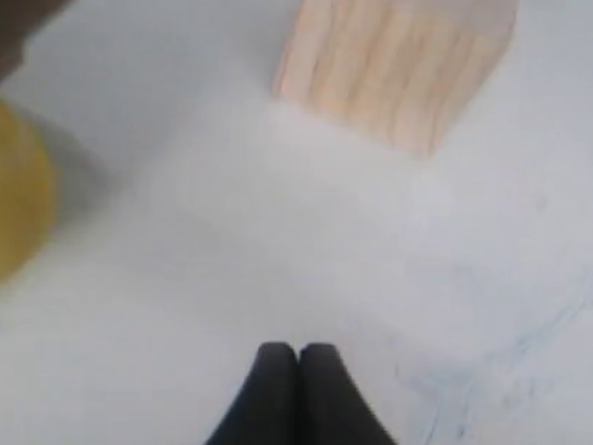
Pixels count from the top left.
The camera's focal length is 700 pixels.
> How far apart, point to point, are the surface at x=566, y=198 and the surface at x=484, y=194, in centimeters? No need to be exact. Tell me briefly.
distance from the surface at x=566, y=198 to the surface at x=484, y=194 is roughly 3 centimeters
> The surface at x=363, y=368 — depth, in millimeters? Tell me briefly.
The distance from the camera to the surface at x=363, y=368 is 201 millimeters.
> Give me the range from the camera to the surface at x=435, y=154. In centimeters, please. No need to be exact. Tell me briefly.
The estimated depth of the surface at x=435, y=154 from the camera is 25 centimeters.
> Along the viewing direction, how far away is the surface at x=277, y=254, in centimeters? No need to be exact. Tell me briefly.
Looking through the camera, the surface at x=277, y=254 is about 21 centimeters away.
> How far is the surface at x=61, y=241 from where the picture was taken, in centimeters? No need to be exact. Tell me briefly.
The surface at x=61, y=241 appears at a camera distance of 20 centimeters.
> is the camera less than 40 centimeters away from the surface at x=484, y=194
yes
